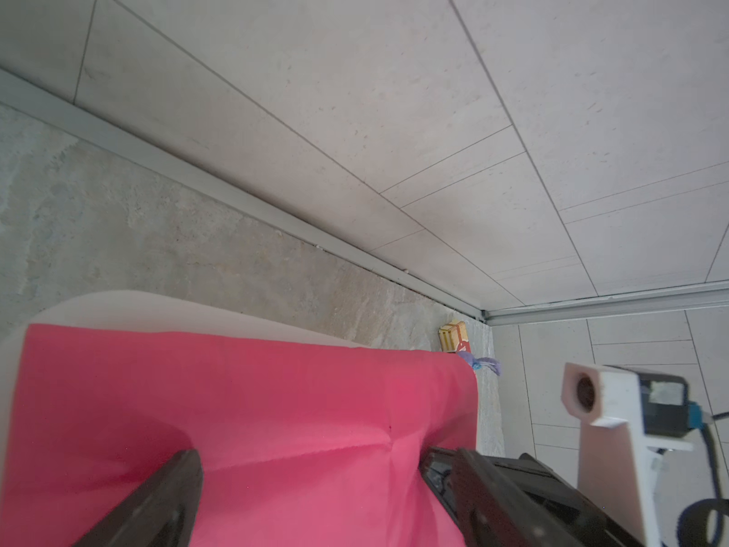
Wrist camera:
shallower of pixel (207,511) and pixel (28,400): pixel (28,400)
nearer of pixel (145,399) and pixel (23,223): pixel (145,399)
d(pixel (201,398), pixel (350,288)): 10.1 in
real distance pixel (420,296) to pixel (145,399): 16.4 in
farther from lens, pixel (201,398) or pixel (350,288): pixel (350,288)
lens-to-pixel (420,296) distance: 18.7 in
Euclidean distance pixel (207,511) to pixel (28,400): 2.5 in
